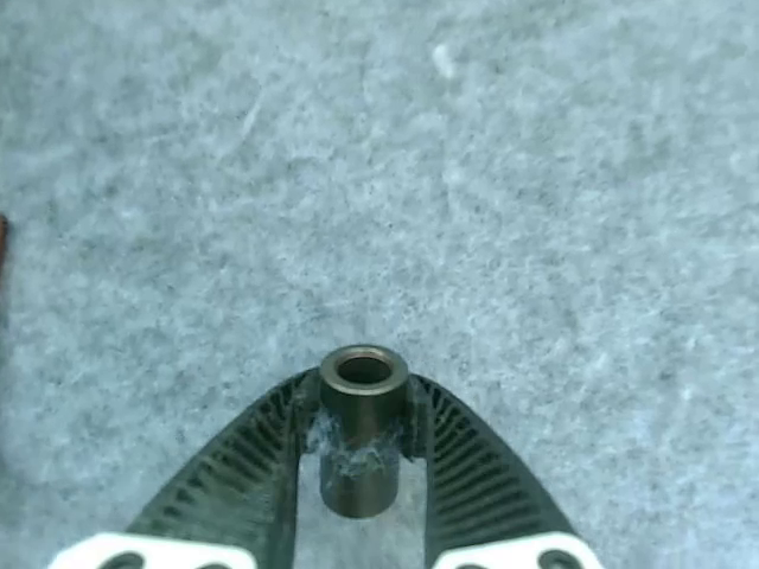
What's the physical length of the short dark metal sleeve at (354, 456) (mm)?
39 mm.
What width must the gripper clear to close on the short dark metal sleeve at (354, 456) (mm)?
15 mm.
Range to the short dark metal sleeve at (354, 456) (mm)?
112 mm.
